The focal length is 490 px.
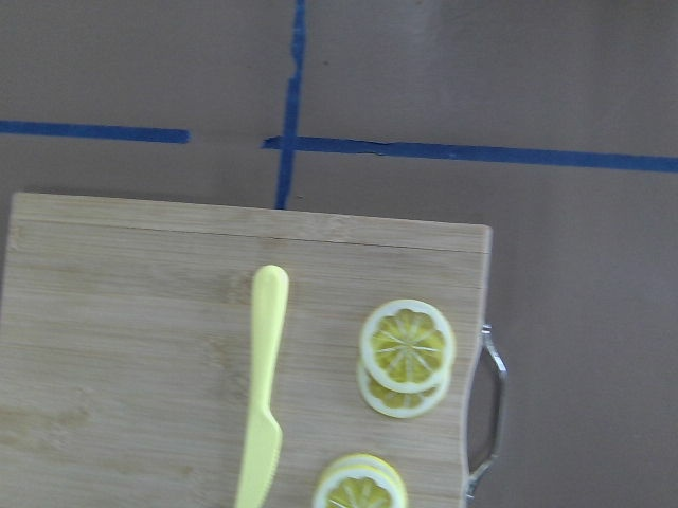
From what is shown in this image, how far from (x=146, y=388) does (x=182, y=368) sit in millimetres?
30

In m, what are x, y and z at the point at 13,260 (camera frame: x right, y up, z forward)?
(-0.235, -0.006, 0.351)

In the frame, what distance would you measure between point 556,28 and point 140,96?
0.964ft

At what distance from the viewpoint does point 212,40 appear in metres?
0.349

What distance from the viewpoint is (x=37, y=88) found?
357mm

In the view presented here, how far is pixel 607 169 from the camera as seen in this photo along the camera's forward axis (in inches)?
12.82

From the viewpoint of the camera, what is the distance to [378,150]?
34.0 centimetres

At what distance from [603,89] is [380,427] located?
26.9 cm

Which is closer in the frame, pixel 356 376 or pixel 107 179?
pixel 356 376

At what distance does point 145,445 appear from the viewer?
336 mm

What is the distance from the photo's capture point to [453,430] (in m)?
0.316

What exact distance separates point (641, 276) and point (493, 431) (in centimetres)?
14.1

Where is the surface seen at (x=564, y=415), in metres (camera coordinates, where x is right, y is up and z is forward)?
(0.148, -0.108, 0.324)

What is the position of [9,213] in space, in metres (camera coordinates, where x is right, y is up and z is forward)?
(-0.242, 0.029, 0.357)

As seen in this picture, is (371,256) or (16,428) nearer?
(371,256)

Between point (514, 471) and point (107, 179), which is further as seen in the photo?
point (107, 179)

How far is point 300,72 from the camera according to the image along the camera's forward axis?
1.135 ft

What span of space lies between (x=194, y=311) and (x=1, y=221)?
0.162 metres

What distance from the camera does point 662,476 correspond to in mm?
318

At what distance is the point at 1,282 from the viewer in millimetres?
358
